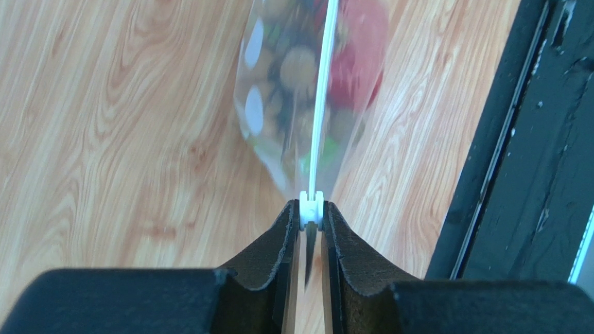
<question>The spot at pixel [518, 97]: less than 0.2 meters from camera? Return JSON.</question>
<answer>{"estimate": false}</answer>
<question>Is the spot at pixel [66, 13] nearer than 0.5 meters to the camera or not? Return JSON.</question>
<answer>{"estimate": true}</answer>
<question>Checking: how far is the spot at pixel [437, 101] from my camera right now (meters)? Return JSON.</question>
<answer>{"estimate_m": 0.357}</answer>
